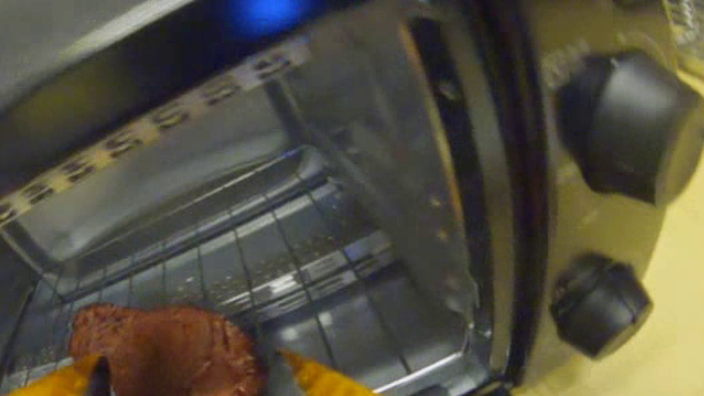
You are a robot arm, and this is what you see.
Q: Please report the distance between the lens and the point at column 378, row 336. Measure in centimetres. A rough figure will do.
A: 18 cm
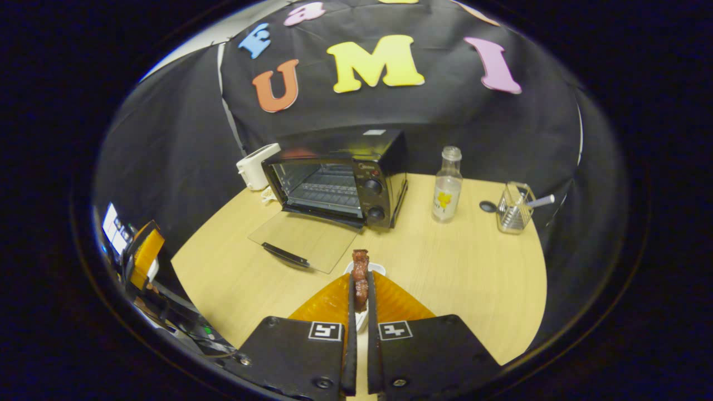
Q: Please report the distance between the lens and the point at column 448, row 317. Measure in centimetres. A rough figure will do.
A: 6 cm
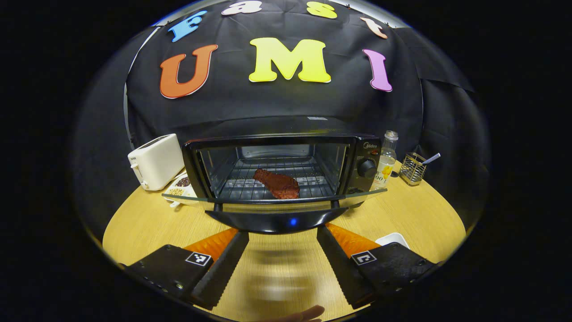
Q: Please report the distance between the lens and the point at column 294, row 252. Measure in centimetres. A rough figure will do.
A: 20 cm
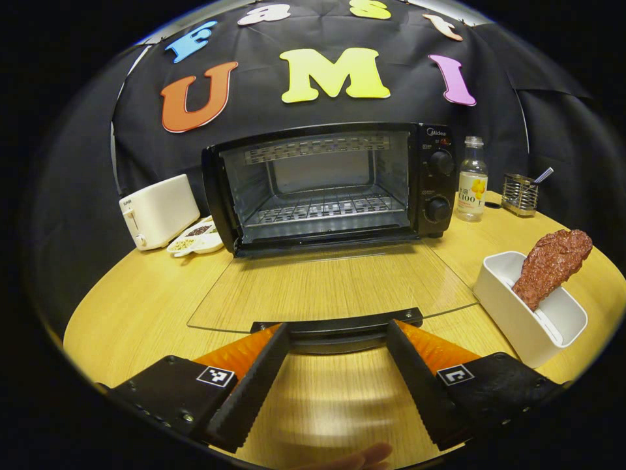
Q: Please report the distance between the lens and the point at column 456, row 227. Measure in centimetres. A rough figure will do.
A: 30 cm
